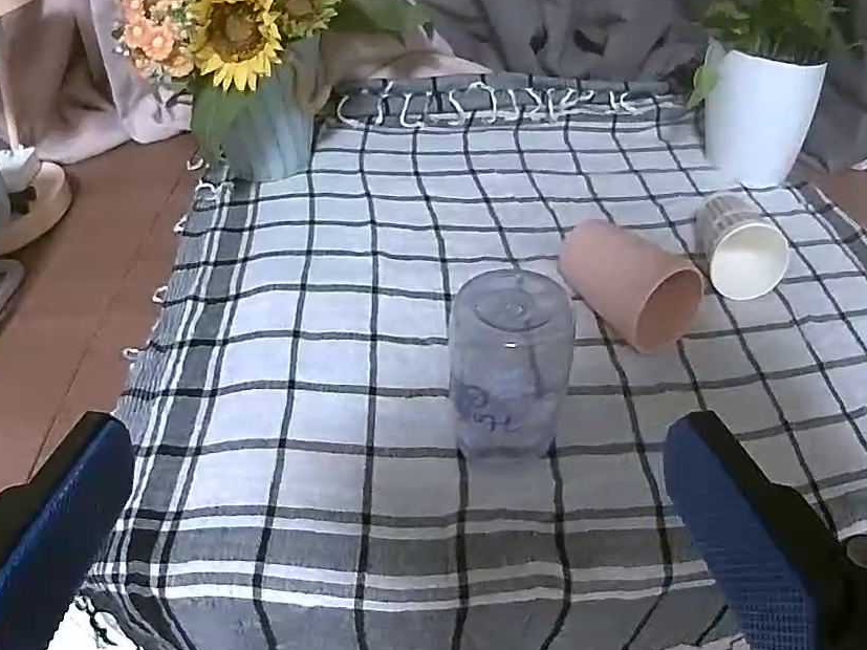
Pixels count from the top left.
Query: For an observer opposite the camera and looking at it, does the pink cup located at (632, 285) appear to the right of the sunflower vase?
Result: no
Query: Suppose a detector swapped the horizontal pixel positions of the pink cup located at (632, 285) and the sunflower vase, with x growing rightward. Would the x-value it gives the sunflower vase be too large or too small?
Result: too large
